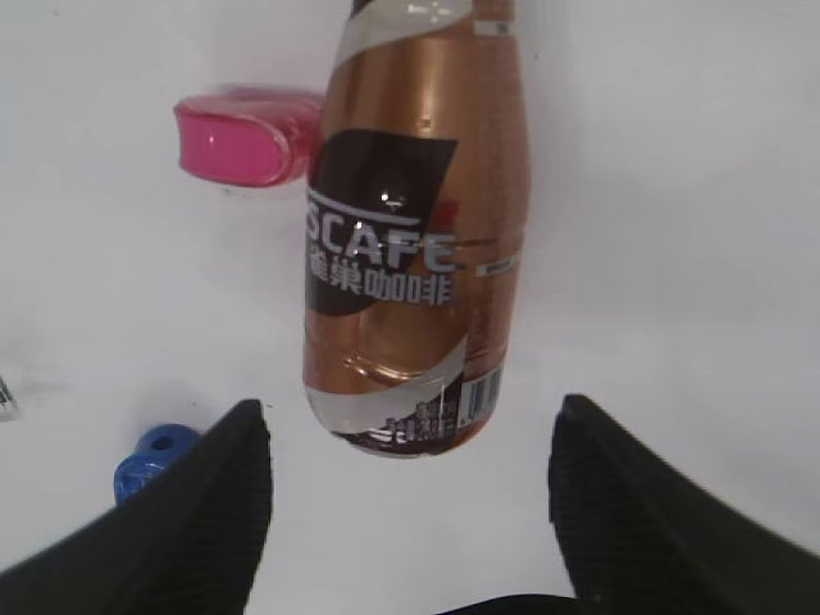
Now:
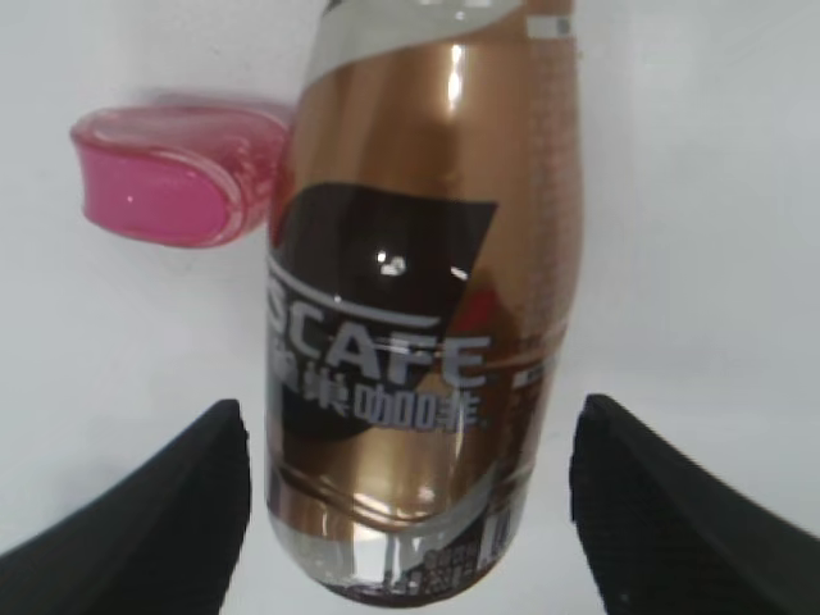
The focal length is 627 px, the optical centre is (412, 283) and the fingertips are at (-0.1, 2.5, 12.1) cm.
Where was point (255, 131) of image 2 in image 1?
[299, 111]
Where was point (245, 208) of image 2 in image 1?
[292, 159]
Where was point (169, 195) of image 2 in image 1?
[240, 147]
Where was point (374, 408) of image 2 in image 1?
[378, 286]
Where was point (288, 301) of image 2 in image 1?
[321, 214]
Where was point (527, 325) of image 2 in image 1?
[484, 229]
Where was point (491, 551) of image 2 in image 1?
[468, 413]
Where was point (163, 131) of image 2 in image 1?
[237, 106]
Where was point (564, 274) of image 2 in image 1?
[512, 196]
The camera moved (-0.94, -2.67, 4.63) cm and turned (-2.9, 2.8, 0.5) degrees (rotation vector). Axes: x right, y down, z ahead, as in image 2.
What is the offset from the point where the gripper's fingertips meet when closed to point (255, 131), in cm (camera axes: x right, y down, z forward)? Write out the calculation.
In image 1: (299, 111)
Lens distortion: small
Without the rotation = (299, 111) rotated by (2.9, -2.8, -0.5) degrees = (263, 76)
Parallax in y = 76 − 131 = -55 px
Pixels from centre = 76 − 283 = -207 px
Depth = (focal length × move down − pixels from centre × move ahead) ÷ parallax = (627 × (-2.67) − (-207) × 4.63) ÷ (-55) = (-1674.09 − (-958.41)) ÷ (-55) = -715.68 ÷ (-55) = 13.0 cm
Right of the camera = (x − centre x) × depth ÷ focal length = (255 − 412) × 13.0 ÷ 627 = -3.3 cm
Down from the camera = (y − centre y) × depth ÷ focal length = (131 − 283) × 13.0 ÷ 627 = -3.2 cm
Offset = (right, down, depth) − fingertips = (-3.3, -3.2, 13.0) − (-0.1, 2.5, 12.1) = (-3.2, -5.7, 0.9) cm
Is that point where the fingertips would close? no
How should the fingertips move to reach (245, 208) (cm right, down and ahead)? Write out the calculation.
In image 1: (292, 159)
Lens distortion: small
Without the rotation = (292, 159) rotated by (2.9, -2.8, -0.5) degrees = (257, 125)
Parallax in y = 125 − 208 = -83 px
Pixels from centre = 125 − 283 = -158 px
Depth = (focal length × move down − pixels from centre × move ahead) ÷ parallax = (627 × (-2.67) − (-158) × 4.63) ÷ (-83) = (-1674.09 − (-731.54)) ÷ (-83) = -942.55 ÷ (-83) = 11.4 cm
Right of the camera = (x − centre x) × depth ÷ focal length = (245 − 412) × 11.4 ÷ 627 = -3.0 cm
Down from the camera = (y − centre y) × depth ÷ focal length = (208 − 283) × 11.4 ÷ 627 = -1.4 cm
Offset = (right, down, depth) − fingertips = (-3.0, -1.4, 11.4) − (-0.1, 2.5, 12.1) = (-2.9, -3.9, -0.7) cm
Is that point where the fingertips would close? no
